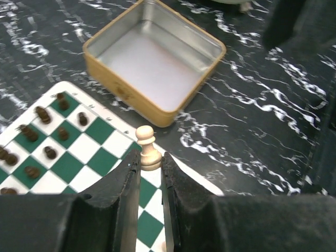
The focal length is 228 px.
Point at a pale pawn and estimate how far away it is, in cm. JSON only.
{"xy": [148, 149], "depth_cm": 14.3}
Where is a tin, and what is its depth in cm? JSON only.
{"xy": [156, 57], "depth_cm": 43.6}
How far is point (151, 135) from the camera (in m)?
0.144
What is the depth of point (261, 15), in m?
0.535
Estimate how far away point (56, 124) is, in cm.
35.8
